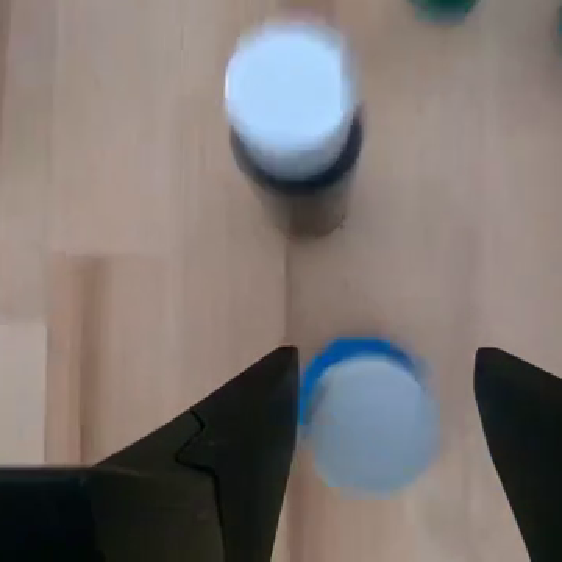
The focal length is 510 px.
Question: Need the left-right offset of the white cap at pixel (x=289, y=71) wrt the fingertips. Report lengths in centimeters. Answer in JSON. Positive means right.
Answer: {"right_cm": -2.1}

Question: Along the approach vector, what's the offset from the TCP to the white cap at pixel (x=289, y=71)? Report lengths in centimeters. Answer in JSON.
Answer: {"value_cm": 1.1}

